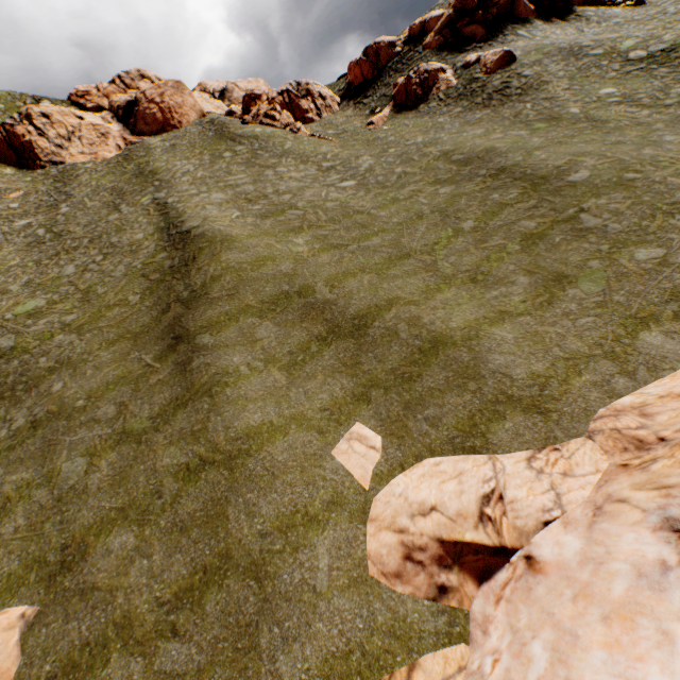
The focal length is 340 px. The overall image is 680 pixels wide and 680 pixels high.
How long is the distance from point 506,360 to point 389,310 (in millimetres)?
5047

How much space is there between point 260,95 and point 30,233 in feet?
104

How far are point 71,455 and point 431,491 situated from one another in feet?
43.6

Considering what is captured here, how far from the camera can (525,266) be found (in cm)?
1503

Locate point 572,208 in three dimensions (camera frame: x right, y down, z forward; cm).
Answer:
(1133, -640, 1659)

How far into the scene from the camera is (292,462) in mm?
10594

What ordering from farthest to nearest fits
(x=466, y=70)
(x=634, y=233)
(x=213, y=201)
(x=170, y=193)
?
(x=466, y=70)
(x=170, y=193)
(x=213, y=201)
(x=634, y=233)

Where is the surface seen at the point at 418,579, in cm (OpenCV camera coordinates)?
(185, 568, 805)

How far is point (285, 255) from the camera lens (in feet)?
61.2

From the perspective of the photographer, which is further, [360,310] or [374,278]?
[374,278]

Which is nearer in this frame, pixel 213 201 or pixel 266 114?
pixel 213 201

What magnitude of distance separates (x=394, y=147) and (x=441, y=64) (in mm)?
15500

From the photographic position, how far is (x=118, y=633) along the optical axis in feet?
28.0

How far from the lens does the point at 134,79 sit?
58.6 meters

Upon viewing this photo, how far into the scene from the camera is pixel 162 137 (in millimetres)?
39219

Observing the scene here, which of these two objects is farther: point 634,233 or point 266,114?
point 266,114

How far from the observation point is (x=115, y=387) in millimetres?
14875

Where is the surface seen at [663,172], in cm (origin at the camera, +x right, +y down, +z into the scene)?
(1546, -800, 1625)

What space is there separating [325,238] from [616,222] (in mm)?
14107

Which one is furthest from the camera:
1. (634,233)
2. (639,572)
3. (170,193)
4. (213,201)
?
(170,193)

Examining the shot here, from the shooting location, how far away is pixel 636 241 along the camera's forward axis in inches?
548

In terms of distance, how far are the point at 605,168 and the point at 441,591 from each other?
21.2 m

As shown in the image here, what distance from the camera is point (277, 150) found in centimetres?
3238
